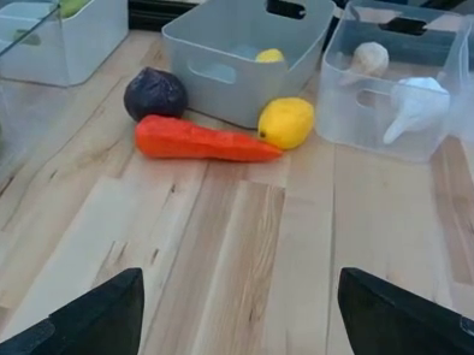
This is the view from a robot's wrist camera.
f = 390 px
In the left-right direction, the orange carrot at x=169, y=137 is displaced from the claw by 4.6 centimeters to the left.
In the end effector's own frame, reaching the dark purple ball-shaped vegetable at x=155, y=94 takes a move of 6.1 centimeters to the left, 4.1 centimeters up and 30.9 centimeters forward.
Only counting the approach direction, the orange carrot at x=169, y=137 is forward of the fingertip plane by 27.8 centimeters.
